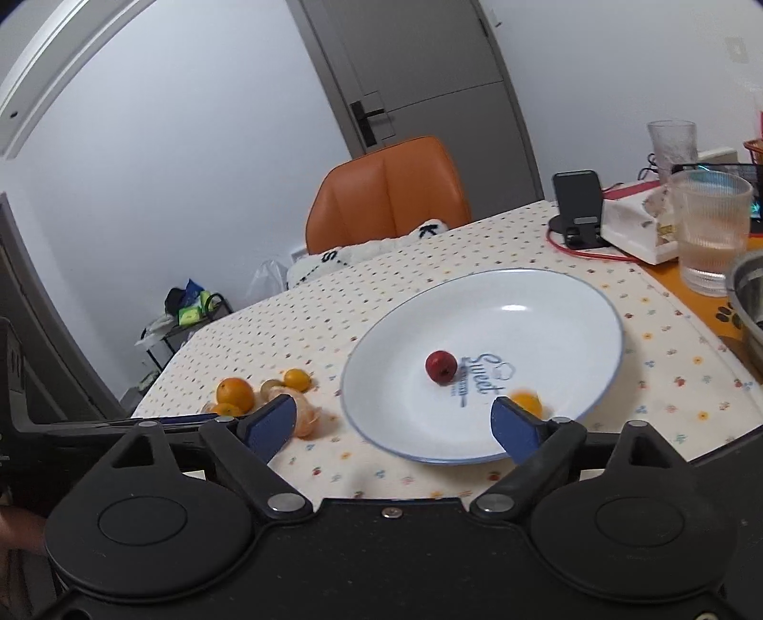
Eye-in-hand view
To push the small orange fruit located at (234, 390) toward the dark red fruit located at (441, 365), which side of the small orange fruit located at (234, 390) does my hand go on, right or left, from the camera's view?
left

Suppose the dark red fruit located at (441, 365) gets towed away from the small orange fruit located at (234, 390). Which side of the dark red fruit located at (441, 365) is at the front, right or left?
right

